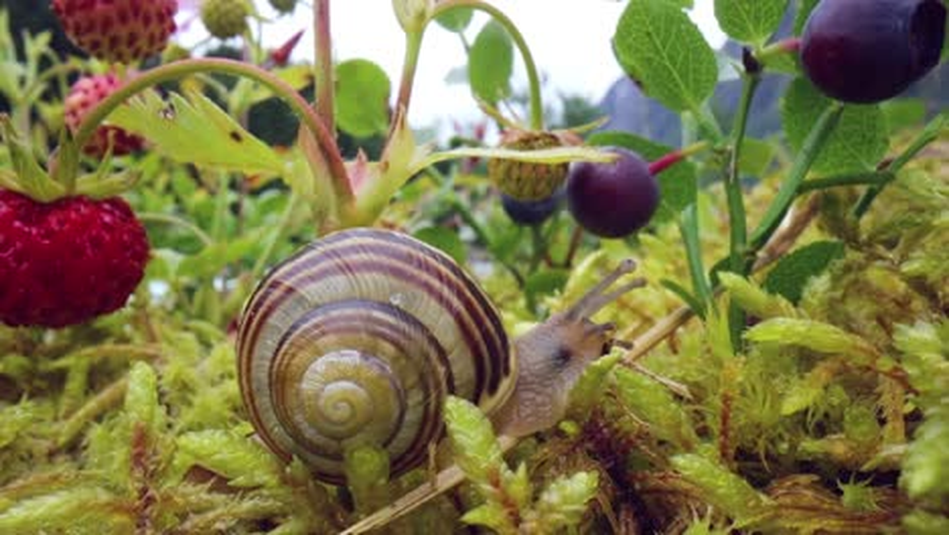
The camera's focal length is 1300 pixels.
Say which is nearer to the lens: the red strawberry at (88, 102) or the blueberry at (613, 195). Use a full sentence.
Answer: Comparing the red strawberry at (88, 102) and the blueberry at (613, 195), the smaller distance from the camera belongs to the blueberry.
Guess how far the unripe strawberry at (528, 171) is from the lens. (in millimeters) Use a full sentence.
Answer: Looking through the camera, the unripe strawberry at (528, 171) is about 119 mm away.
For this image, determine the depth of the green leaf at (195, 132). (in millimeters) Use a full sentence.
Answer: The green leaf at (195, 132) has a depth from the camera of 100 mm.
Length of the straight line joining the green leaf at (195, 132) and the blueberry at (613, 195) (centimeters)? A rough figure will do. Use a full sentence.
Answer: A string stretched from the green leaf at (195, 132) to the blueberry at (613, 195) would measure 4 cm.
